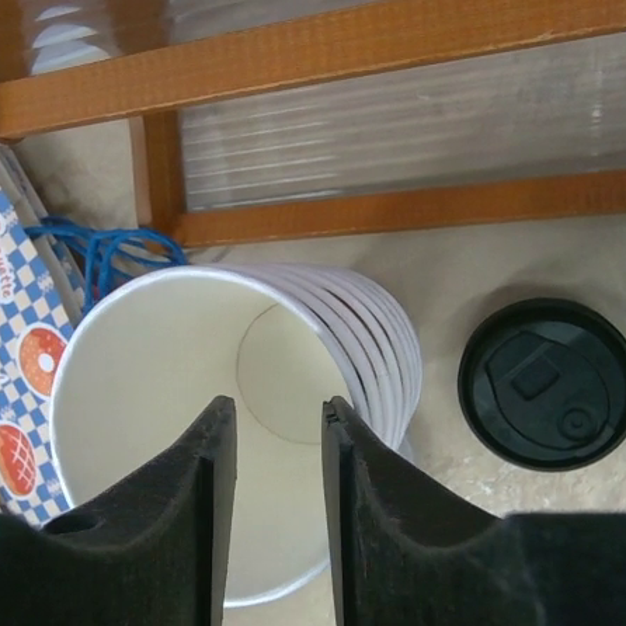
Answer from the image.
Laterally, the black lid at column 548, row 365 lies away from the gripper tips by 5.2 in to the right.
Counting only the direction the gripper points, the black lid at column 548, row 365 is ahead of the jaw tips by 3.9 in.
